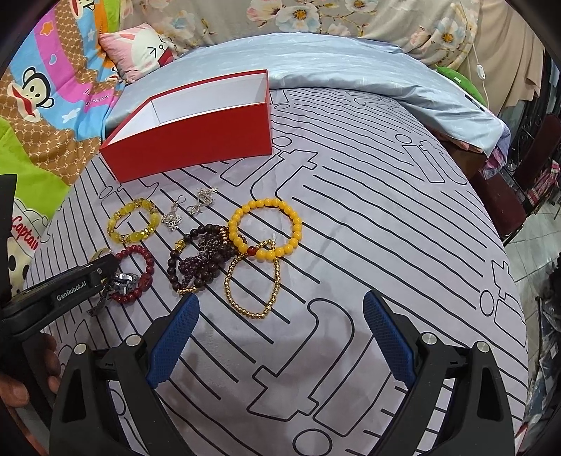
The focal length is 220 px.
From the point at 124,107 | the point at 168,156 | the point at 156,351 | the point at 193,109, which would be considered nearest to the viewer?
the point at 156,351

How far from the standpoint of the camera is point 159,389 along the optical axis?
0.367 feet

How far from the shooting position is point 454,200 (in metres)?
0.190

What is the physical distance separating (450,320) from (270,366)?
0.146 m

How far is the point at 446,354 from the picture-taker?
0.054m

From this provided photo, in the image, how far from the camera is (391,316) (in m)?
0.083

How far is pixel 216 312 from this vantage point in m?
0.150

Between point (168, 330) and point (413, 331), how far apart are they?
0.102 m

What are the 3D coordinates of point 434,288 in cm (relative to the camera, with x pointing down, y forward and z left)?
(4.3, 14.3, -12.6)

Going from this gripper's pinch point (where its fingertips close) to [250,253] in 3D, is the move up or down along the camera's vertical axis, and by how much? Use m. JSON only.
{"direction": "up", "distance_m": 0.023}

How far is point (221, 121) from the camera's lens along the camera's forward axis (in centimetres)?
19.8

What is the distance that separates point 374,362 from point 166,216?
0.744 feet

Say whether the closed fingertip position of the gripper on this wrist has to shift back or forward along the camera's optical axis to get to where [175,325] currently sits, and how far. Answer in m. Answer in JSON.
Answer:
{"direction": "back", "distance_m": 0.046}

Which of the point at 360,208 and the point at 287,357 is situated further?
the point at 360,208

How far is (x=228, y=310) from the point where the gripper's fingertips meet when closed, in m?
0.049

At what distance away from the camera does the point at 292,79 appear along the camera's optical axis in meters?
0.356

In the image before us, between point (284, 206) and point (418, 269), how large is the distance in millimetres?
131

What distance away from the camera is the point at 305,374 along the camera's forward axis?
0.397ft

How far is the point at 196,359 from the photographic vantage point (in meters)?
0.129

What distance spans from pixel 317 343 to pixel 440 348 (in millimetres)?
88

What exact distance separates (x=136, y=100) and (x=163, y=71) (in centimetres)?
38.1

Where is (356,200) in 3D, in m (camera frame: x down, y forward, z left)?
(-0.033, 0.197, -0.071)

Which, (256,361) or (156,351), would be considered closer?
(156,351)

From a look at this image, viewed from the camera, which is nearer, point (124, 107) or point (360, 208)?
point (360, 208)

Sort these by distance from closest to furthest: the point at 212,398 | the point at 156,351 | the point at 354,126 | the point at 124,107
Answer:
the point at 156,351, the point at 212,398, the point at 354,126, the point at 124,107

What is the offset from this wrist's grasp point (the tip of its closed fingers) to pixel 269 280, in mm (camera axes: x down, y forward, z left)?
(-3, 33, 11)

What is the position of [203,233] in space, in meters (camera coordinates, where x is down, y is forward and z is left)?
(-0.002, 0.189, 0.071)
